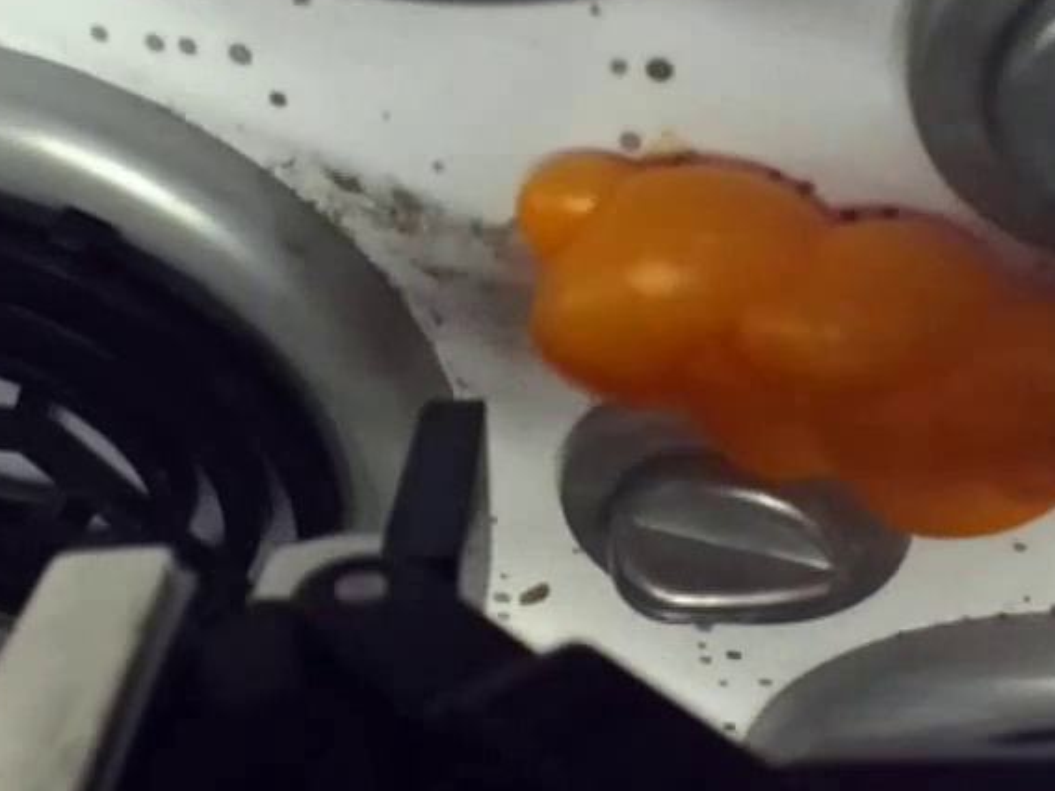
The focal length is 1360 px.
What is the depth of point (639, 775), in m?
0.09
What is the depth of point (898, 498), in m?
0.17
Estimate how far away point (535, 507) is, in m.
0.22
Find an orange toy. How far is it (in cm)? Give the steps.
Location: (883, 368)
Endpoints: (767, 476), (865, 217)
Span in pixels = sqrt((865 - 767)**2 + (476 - 217)**2) = 277 px
Real span ~ 3.4 cm
Distance = focal length * real span / span in pixels = 1360 * 3.4 / 277 = 16.7 cm
